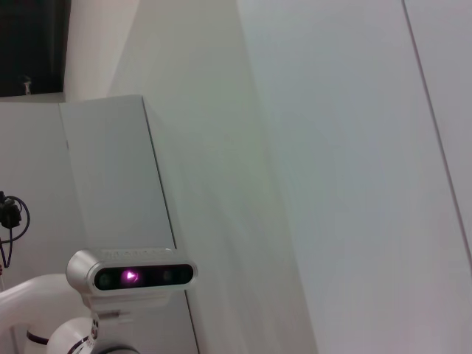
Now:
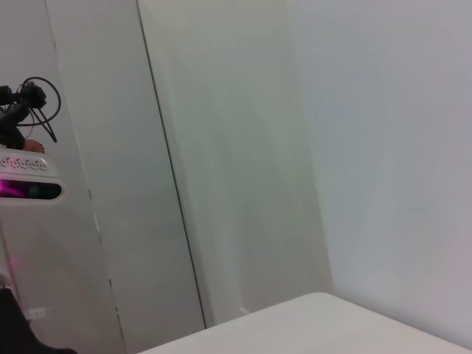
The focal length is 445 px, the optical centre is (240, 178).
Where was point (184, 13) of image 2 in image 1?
[185, 116]
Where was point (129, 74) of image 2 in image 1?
[136, 167]
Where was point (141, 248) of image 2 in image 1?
[147, 337]
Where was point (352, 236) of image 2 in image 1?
[338, 335]
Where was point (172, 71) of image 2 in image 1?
[175, 165]
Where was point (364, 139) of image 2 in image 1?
[339, 247]
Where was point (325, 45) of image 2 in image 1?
[300, 165]
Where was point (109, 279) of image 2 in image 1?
out of view
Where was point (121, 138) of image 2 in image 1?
[128, 227]
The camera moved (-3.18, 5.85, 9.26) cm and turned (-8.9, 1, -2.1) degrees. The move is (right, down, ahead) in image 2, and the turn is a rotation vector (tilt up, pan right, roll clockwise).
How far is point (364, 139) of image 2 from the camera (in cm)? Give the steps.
In image 1: (339, 247)
Lens distortion: small
With the camera's turn undone = (339, 247) rotated by (8.9, -1, 2.1) degrees = (328, 181)
Parallax in y = 181 - 139 = 42 px
Pixels from centre = 181 - 178 = 3 px
Depth = (focal length * move down - pixels from centre * move ahead) / parallax = (445 * 5.85 - 3 * 9.26) / 42 = (2603.25 - 27.78) / 42 = 2575.47 / 42 = 61.3 cm
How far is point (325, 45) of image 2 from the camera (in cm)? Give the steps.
In image 1: (300, 165)
Lens distortion: small
With the camera's turn undone = (300, 165) rotated by (8.9, -1, 2.1) degrees = (295, 97)
Parallax in y = 97 - 45 = 52 px
Pixels from centre = 97 - 178 = -81 px
Depth = (focal length * move down - pixels from centre * move ahead) / parallax = (445 * 5.85 - (-81) * 9.26) / 52 = (2603.25 - (-750.06)) / 52 = 3353.31 / 52 = 64.5 cm
